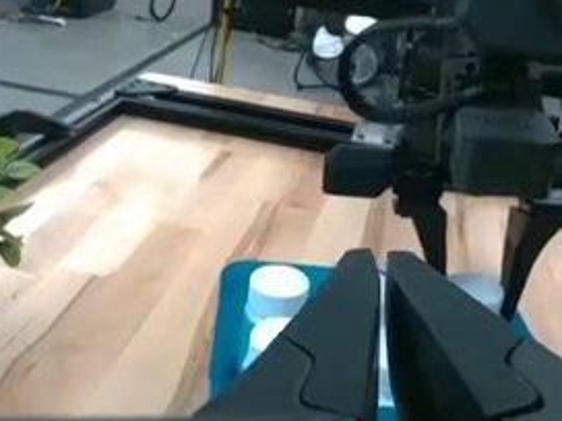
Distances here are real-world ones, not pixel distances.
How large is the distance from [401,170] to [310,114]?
485 millimetres

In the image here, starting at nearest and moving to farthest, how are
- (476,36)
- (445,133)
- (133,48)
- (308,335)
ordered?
(308,335)
(476,36)
(445,133)
(133,48)

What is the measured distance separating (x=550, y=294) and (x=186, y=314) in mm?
305

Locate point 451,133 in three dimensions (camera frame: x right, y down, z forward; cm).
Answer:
(9.1, -4.2, 35.1)

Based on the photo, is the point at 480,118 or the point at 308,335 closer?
the point at 308,335

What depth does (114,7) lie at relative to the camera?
4479 millimetres

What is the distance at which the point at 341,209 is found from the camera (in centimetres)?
65.6

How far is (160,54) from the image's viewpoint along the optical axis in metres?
3.65

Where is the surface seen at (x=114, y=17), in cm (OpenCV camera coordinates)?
(-106.0, -124.3, 427.9)

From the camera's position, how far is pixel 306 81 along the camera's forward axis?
3399 mm

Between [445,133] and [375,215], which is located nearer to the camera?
[445,133]

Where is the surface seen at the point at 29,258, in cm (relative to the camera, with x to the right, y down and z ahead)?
(-19.0, 3.6, 52.5)

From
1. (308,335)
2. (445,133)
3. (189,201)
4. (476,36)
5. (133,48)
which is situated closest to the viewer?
(308,335)

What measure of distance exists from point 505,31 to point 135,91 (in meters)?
0.63

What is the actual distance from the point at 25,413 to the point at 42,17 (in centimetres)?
399.8

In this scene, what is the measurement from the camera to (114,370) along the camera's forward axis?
16.96 inches

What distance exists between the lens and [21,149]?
664 mm

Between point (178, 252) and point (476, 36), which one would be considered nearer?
point (476, 36)

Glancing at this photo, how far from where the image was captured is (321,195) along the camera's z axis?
26.72 inches

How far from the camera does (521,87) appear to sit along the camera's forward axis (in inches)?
13.59

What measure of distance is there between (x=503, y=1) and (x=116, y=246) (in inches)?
14.75

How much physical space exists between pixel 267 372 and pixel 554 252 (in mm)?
616

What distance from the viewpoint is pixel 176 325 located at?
0.48 meters
